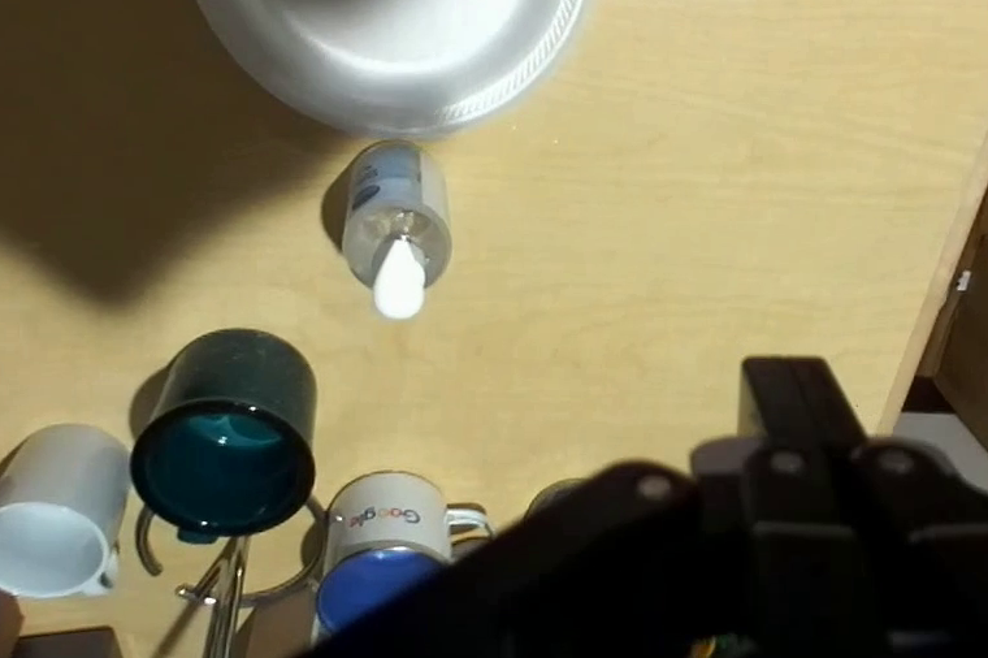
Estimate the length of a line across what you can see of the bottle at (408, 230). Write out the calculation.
True size ≈ 5.6 cm
Edge pixels: (343, 230), (449, 230)
Size in the image = 449 − 343 = 106 px
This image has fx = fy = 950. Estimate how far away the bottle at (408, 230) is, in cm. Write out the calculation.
Distance = focal length × true size / size in the image = 950 × 5.6 / 106 = 50.2 cm
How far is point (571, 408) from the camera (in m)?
0.72
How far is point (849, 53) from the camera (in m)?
0.62
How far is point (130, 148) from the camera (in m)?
0.56
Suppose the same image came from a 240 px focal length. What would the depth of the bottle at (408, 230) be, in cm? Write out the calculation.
Distance = focal length × true size / size in the image = 240 × 5.6 / 106 = 12.7 cm
